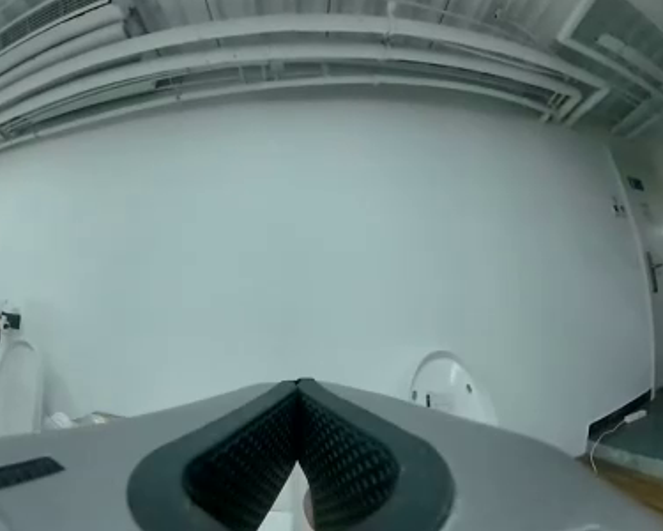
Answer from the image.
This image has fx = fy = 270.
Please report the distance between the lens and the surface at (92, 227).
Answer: That's 116.4 cm.
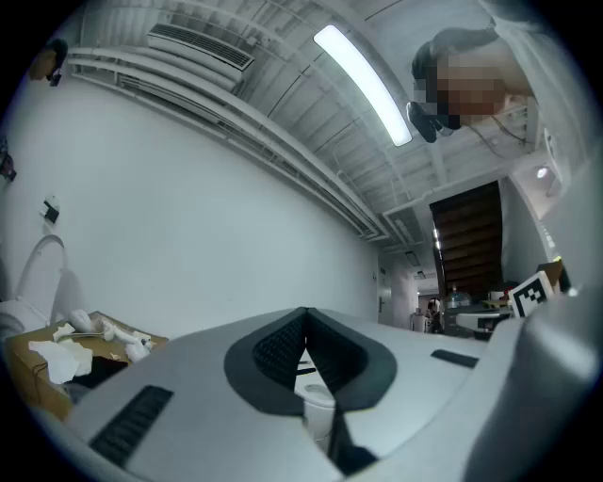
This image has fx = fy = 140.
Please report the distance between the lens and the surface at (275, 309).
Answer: That's 122.4 cm.
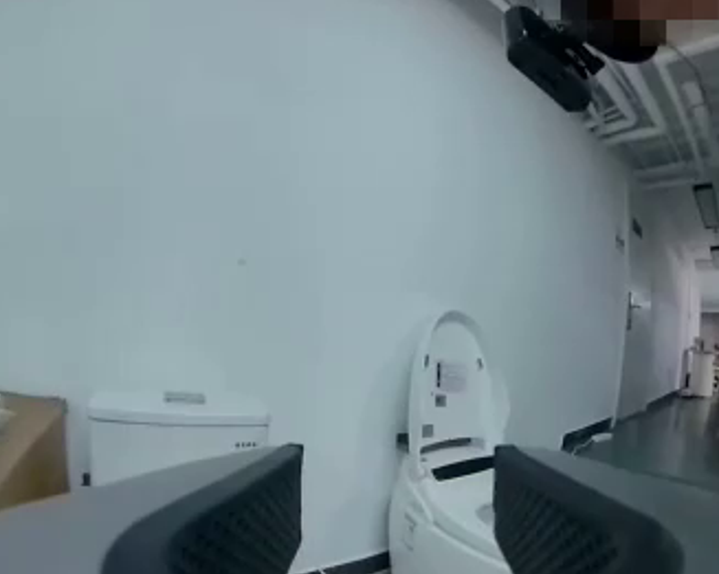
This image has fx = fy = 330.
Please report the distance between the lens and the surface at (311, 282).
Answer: That's 92.2 cm.
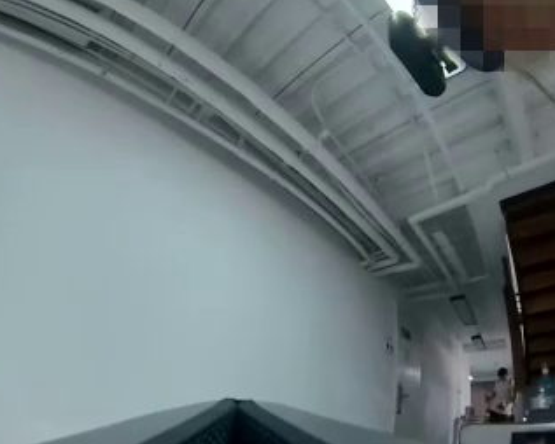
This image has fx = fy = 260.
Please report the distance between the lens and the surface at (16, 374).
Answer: That's 54.1 cm.
